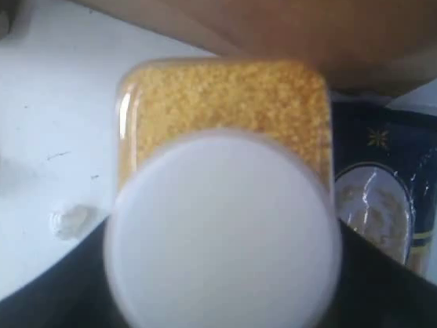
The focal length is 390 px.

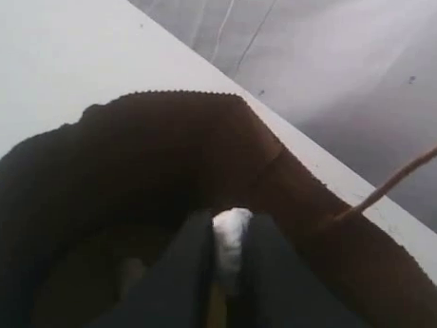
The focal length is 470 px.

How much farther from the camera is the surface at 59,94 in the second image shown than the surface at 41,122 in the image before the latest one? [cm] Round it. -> 23cm
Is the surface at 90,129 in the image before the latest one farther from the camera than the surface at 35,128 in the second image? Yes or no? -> no
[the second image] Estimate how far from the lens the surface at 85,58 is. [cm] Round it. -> around 51cm
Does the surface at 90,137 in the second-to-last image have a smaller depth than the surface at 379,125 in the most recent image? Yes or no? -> yes
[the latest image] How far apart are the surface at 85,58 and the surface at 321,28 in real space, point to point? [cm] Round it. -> around 28cm
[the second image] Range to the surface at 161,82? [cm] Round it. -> around 53cm
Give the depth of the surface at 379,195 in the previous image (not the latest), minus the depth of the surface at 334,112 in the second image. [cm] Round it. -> -42cm
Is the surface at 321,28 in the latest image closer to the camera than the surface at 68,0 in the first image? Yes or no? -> no
